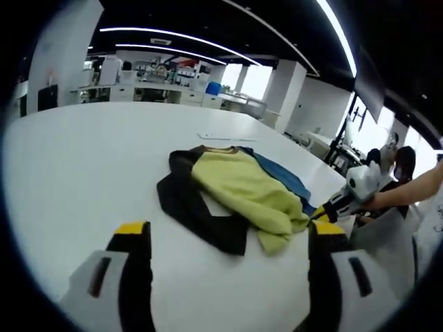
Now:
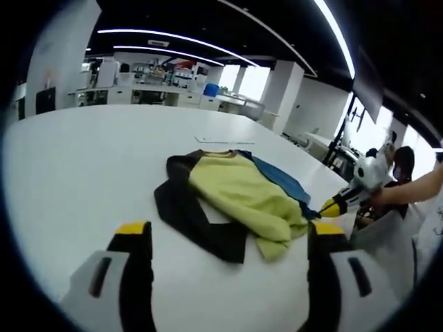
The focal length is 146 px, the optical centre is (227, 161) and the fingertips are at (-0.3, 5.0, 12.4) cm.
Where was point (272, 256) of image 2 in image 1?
[273, 249]
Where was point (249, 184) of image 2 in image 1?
[251, 180]
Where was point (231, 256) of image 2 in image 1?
[232, 248]
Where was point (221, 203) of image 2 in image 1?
[224, 196]
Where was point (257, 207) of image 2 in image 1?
[258, 200]
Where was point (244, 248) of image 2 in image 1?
[245, 241]
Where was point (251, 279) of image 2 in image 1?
[252, 271]
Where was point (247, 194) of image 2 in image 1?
[249, 189]
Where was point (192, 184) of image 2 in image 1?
[195, 177]
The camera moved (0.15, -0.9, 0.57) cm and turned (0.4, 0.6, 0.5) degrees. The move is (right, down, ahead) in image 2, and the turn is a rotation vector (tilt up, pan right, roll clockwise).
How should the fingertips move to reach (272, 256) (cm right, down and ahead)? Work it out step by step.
In image 1: (273, 249)
Lens distortion: too large to triangulate
Depth by eye ≈ 19.1 cm
Right of the camera ≈ 7.2 cm
Down from the camera ≈ 15.2 cm
From the fingertips = (right, down, depth) - fingertips = (7.2, 15.2, 19.1) - (-0.3, 5.0, 12.4) = (7.5, 10.2, 6.7) cm
If I closed now, would that point be between the fingertips? no
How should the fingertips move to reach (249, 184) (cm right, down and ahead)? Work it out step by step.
In image 1: (251, 180)
Lens distortion: small
With the camera's turn undone = (251, 180) rotated by (-0.4, -0.6, -0.5) degrees = (250, 181)
Shift in y = 181 - 184 = -3 px, too small to triangulate
Depth by eye ≈ 37.3 cm
Right of the camera = (x - centre x) × depth / focal length = (249 - 227) × 37.3 / 146 = 5.6 cm
Down from the camera = (y - centre y) × depth / focal length = (184 - 161) × 37.3 / 146 = 5.9 cm
From the fingertips = (right, down, depth) - fingertips = (5.6, 5.9, 37.3) - (-0.3, 5.0, 12.4) = (5.9, 0.9, 24.9) cm
If I closed now, would that point be between the fingertips? no
